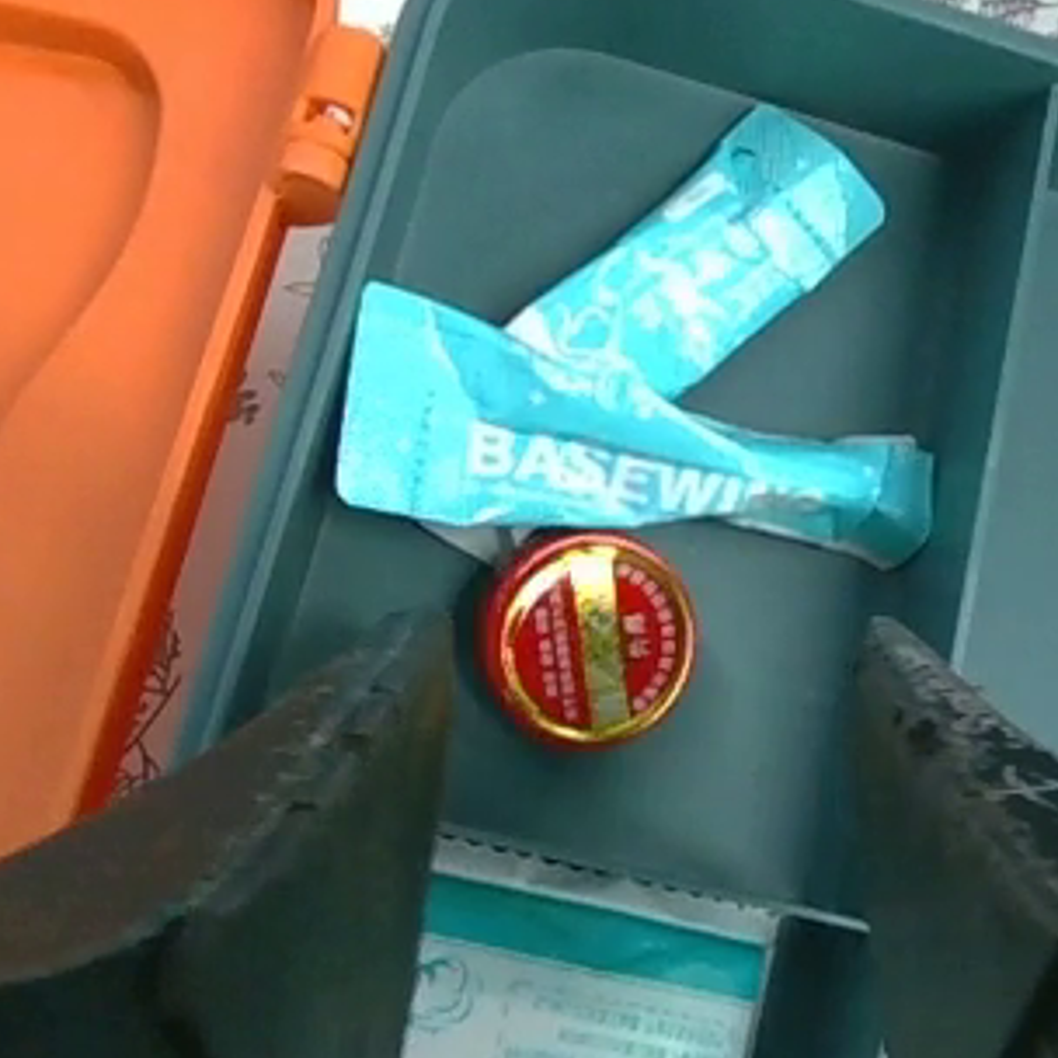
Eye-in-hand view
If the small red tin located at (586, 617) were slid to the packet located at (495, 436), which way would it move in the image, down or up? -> Up
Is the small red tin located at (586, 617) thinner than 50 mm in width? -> Yep
